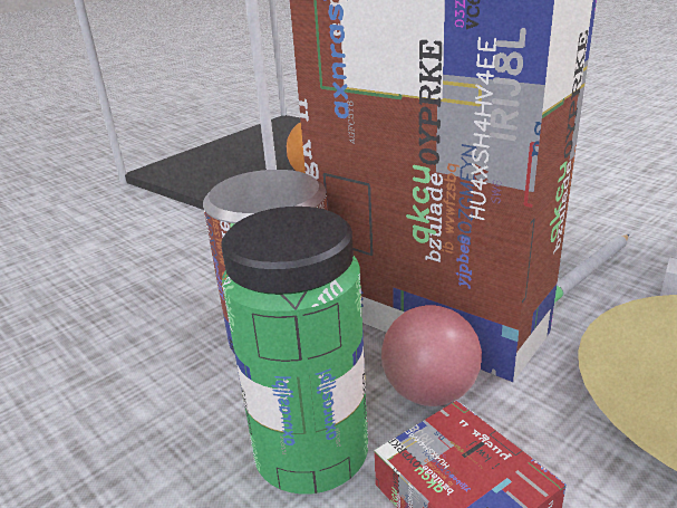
1. I'm wondering how far the pen at (589, 266) is from the ball at (431, 355). Use cm. Round it. Spell it out.
Twenty centimetres.
2. So how far away from us is the jar at (298, 345) in this picture, in cm? Round it. Spell it out.
Twenty-five centimetres.
3. Depth to the ball at (431, 355), please. Use cm. Round it. Spell it out.
Thirty-one centimetres.
4. i need the depth for pixel (336, 181)
Use cm. Round it. Spell it out.
Thirty-eight centimetres.
5. For this image, determine the depth of pixel (617, 389). Use cm. Round it. Spell it out.
Thirty-three centimetres.
6. pixel (49, 16) vs the pen at (589, 266), which is further away
Pixel (49, 16).
